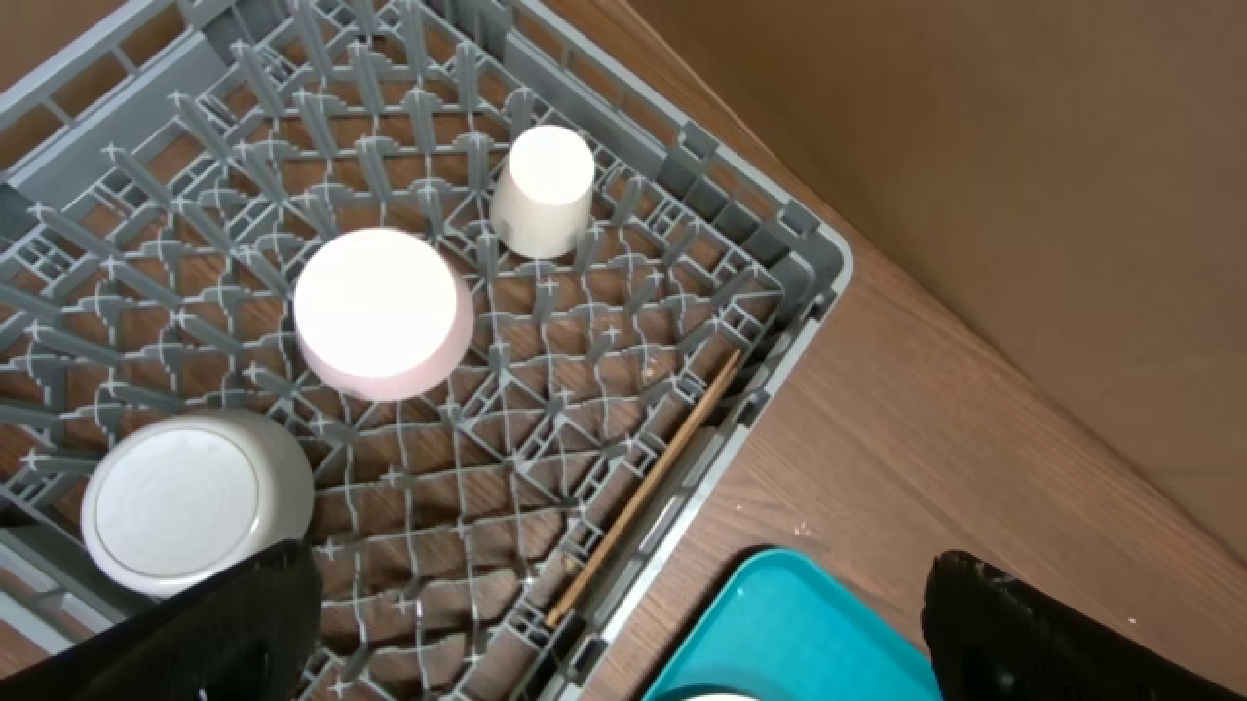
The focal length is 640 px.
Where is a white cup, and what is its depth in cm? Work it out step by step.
Pixel: (382, 298)
Edge pixels: (383, 228), (383, 400)
Apparent size = 400 - 228 = 172 px
True size ~ 11.1 cm
Distance from the camera = focal length * true size / apparent size = 640 * 11.1 / 172 = 41.3 cm
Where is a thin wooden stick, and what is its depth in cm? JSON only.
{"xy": [716, 388], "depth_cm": 50.8}
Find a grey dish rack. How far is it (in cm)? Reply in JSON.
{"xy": [336, 110], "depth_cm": 50.2}
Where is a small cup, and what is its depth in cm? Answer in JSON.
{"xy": [201, 495], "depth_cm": 35.2}
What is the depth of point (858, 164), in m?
0.543
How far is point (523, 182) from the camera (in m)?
0.415
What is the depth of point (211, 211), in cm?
47.4
